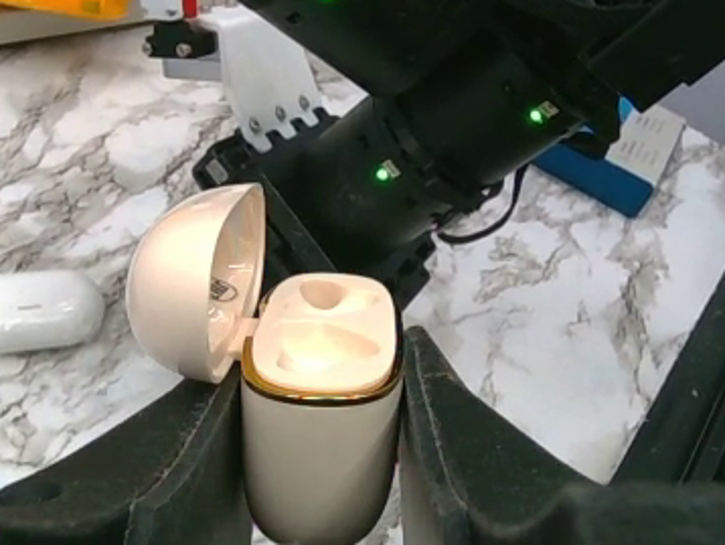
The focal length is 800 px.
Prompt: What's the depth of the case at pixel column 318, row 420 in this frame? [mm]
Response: 101

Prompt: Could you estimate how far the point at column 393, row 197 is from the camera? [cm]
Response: 29.3

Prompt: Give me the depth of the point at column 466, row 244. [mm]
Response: 503

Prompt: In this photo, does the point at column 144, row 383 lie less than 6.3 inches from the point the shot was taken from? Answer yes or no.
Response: No.

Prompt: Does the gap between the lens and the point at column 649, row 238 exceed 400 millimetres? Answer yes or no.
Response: Yes.

